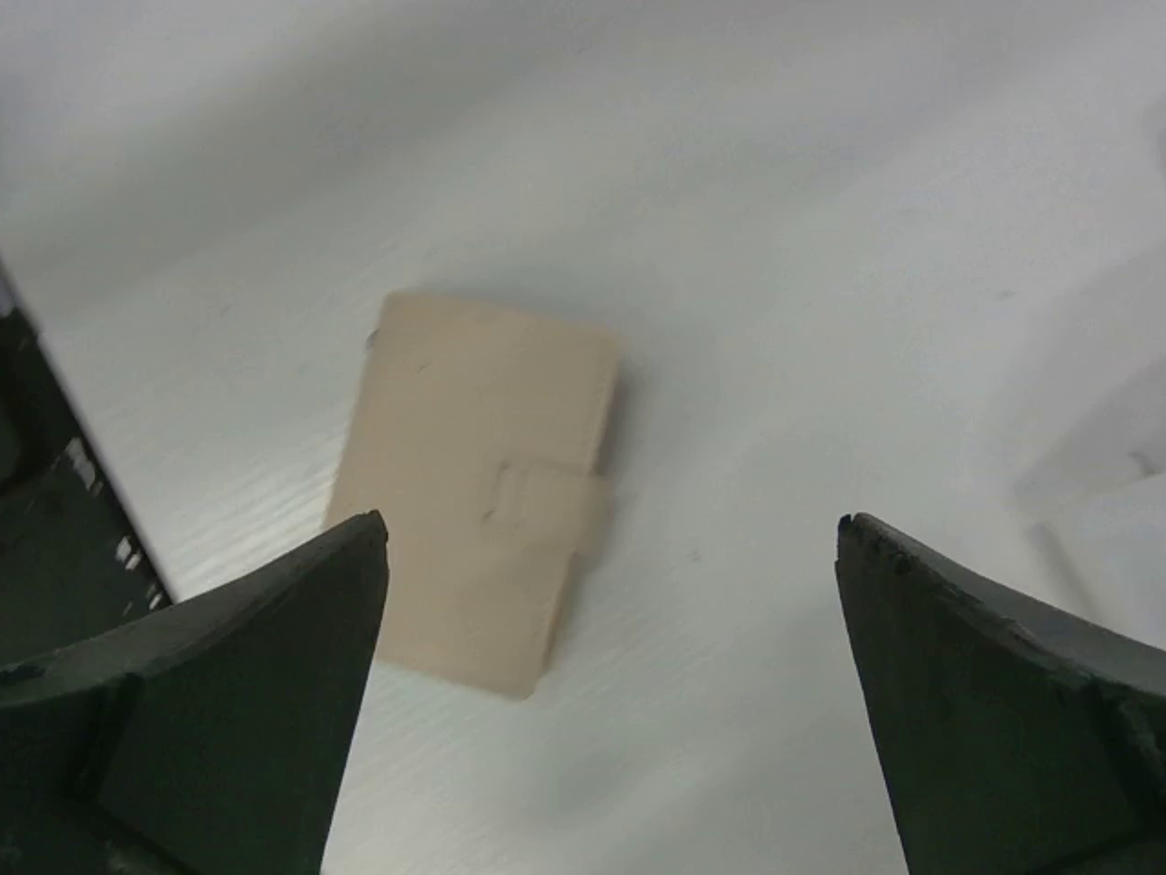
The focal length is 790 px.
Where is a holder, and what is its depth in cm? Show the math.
Position in the image: (478, 483)
Endpoints: (428, 672), (519, 308)
Apparent size = √((519 - 428)² + (672 - 308)²) = 375 px
Real size ≈ 10.4 cm
Distance from the camera = focal length × real size / apparent size = 790 × 10.4 / 375 = 21.9 cm
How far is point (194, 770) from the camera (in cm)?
8.2
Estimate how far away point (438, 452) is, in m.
0.220
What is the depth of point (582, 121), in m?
0.268
